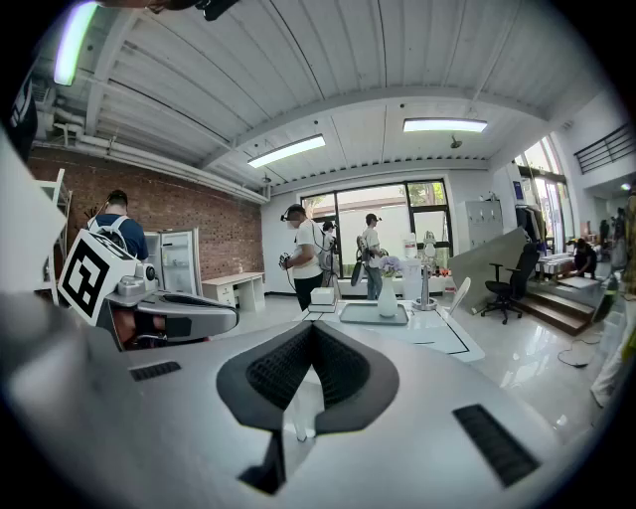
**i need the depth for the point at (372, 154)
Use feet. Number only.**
8.2

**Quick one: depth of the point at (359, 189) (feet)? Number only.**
11.1

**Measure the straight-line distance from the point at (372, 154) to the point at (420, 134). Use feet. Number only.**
3.1

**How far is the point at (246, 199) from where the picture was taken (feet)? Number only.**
11.1

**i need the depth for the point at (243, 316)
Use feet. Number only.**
8.1

